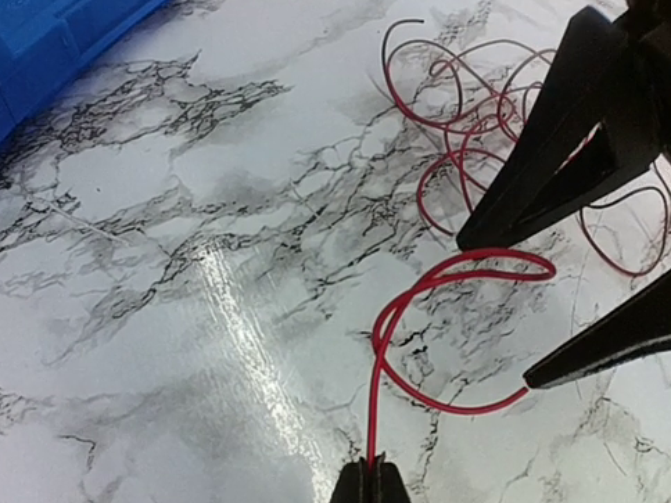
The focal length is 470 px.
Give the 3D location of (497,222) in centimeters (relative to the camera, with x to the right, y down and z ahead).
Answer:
(4.8, -0.9, 13.2)

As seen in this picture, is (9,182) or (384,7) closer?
(9,182)

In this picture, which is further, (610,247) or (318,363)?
(610,247)

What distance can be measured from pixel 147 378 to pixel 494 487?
0.147 meters

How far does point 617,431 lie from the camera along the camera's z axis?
18.8 centimetres

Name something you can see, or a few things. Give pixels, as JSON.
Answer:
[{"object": "thin red cable", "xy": [423, 283]}]

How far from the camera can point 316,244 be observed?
7.99 inches

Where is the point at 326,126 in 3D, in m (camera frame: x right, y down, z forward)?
(-0.005, -0.063, 0.230)

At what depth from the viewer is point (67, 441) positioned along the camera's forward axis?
0.151m

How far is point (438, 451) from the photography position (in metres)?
0.175

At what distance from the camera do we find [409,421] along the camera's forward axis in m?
0.178

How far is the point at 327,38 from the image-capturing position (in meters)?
0.259

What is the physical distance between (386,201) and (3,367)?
0.187 metres

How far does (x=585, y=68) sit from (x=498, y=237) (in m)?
0.057

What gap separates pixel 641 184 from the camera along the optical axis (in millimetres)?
260

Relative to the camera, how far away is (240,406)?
17.0 cm

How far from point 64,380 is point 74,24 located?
0.155 metres

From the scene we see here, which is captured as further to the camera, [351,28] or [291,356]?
[351,28]
